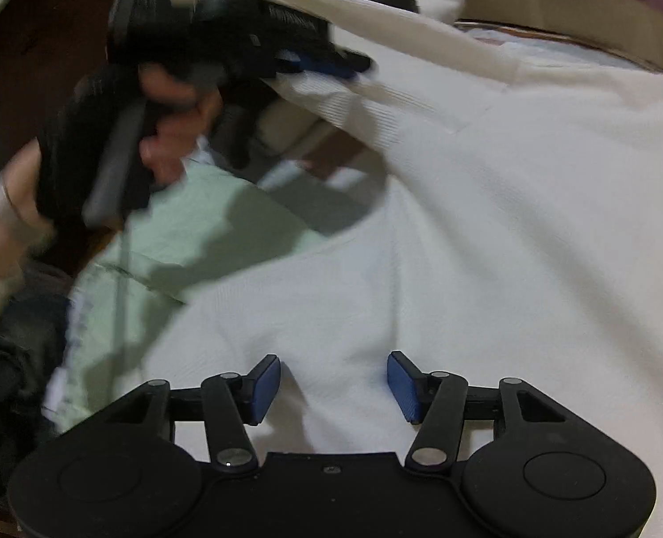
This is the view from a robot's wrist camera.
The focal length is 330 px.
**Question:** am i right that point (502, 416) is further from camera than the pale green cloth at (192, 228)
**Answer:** Nope

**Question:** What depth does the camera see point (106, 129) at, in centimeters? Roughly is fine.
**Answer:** 13 cm

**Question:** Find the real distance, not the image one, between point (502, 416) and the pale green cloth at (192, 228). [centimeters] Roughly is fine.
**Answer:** 37 cm

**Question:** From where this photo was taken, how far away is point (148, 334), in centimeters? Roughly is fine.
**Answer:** 31 cm

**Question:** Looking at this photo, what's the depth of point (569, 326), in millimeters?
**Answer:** 147 mm

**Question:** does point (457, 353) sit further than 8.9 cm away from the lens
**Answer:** Yep

